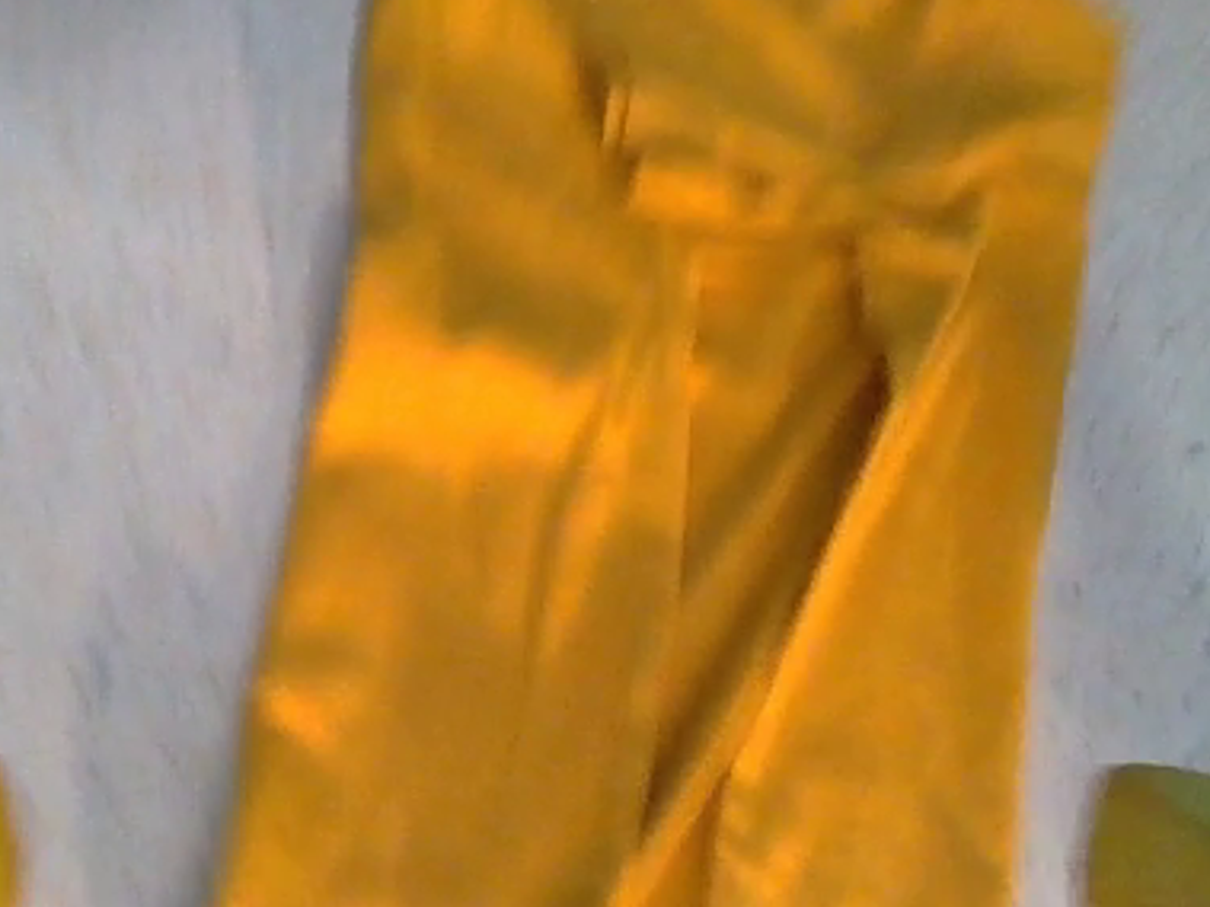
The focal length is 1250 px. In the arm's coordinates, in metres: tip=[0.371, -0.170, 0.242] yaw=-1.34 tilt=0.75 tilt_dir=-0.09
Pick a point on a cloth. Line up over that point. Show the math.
Cloth: at (624, 841)
Spot straight below the gripper: (289, 718)
Offset right in the picture ≈ 0.085 m
Offset up in the picture ≈ -0.030 m
Picture right, in the arm's axes = (cos(yaw), sin(yaw)) = (cos(-1.34), sin(-1.34)) = (0.229, -0.973)
Picture up, in the arm's axes = (-sin(yaw), cos(yaw)) = (0.973, 0.229)
Move = offset right · picture right + offset up · picture up = 0.085 · (0.229, -0.973) + (-0.030) · (0.973, 0.229) = (-0.010, -0.090) m
Target = tip + move = (0.371, -0.170) + (-0.010, -0.090) = (0.361, -0.260) m
Distance to move = √((-0.010)² + (-0.090)²) = 0.091 m
Lined up before the move (within 0.02 m)? 0.091 ≥ 0.02, so no
